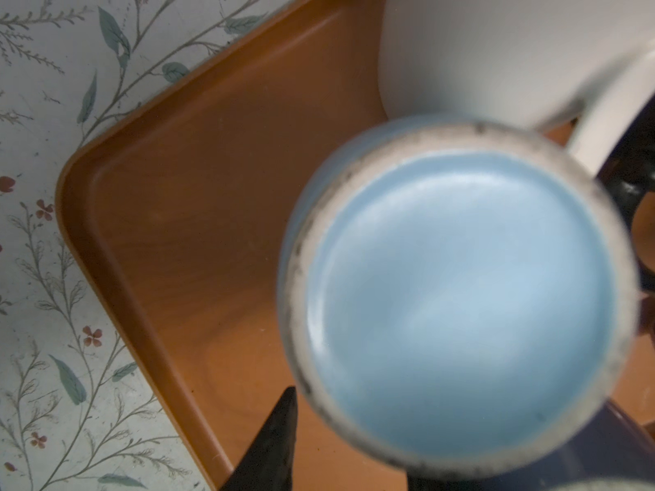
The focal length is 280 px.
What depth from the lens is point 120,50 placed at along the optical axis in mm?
157

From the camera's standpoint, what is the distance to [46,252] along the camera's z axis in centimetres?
18.1

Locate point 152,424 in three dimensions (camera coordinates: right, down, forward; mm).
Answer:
(-113, 109, 188)

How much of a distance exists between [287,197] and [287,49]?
68 millimetres

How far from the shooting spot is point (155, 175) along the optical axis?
16.0cm

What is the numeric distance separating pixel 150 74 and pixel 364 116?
11.8 cm

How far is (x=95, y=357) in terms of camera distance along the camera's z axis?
0.614 feet

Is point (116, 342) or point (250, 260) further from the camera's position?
point (116, 342)

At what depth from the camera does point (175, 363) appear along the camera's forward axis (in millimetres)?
175

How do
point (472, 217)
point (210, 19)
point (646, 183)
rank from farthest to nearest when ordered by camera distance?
point (210, 19), point (646, 183), point (472, 217)

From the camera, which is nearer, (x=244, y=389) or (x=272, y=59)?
(x=272, y=59)

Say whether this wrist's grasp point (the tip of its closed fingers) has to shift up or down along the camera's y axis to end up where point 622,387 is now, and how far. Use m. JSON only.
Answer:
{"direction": "down", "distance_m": 0.021}

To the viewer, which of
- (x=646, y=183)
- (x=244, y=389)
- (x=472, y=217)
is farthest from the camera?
(x=244, y=389)

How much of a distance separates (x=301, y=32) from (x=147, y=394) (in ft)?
0.716

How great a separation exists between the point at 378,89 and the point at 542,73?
3.36 inches

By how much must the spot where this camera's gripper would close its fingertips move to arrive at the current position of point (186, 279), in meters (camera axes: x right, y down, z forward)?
(-0.087, -0.033, 0.072)

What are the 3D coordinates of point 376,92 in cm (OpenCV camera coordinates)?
(2.5, -7.1, 13.6)

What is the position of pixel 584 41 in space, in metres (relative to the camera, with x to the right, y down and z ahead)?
(0.055, -0.041, 0.055)

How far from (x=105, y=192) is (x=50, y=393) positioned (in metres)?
0.135

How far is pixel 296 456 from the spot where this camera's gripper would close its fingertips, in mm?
109

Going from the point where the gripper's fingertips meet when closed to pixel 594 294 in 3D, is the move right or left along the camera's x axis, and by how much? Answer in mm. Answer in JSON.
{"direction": "right", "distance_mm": 39}

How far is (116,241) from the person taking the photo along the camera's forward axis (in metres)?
0.169

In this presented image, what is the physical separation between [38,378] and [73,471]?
0.066 meters

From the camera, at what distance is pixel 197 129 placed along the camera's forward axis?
0.153 meters

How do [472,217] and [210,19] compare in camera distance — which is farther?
[210,19]

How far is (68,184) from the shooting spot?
6.23 inches

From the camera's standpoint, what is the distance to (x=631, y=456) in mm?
63
